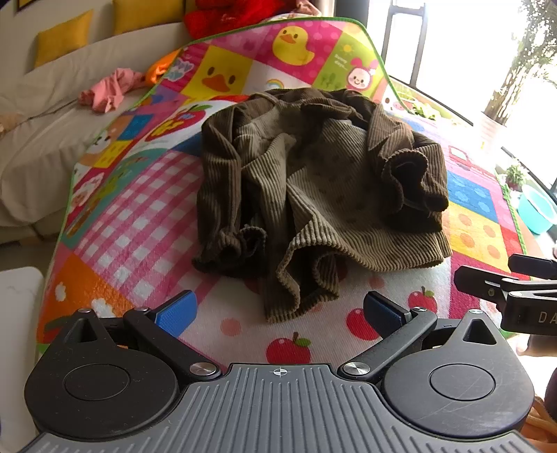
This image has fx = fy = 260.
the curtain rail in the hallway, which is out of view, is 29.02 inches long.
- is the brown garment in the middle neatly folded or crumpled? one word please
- crumpled
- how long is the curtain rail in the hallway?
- the curtain rail in the hallway is 29.02 inches long.
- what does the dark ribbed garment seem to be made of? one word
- corduroy
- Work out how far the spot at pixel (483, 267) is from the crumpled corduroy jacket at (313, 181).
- 214 mm
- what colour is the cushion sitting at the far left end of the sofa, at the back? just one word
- yellow
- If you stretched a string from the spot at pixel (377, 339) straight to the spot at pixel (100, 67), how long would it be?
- 1448 mm
